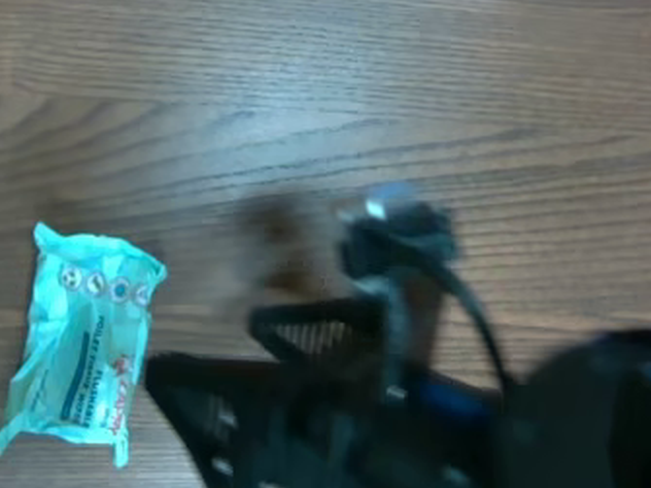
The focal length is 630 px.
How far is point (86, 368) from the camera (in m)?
0.342
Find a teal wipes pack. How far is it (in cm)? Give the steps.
Pixel: (98, 275)
Endpoints: (63, 439), (103, 239)
Span in the image = sqrt((103 - 63)^2 + (439 - 239)^2) = 204 px
Actual span ≈ 11.0 cm
Distance from the camera = focal length * actual span / span in the image = 630 * 11.0 / 204 = 34.0 cm
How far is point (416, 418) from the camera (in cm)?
22.9
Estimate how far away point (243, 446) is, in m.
0.236
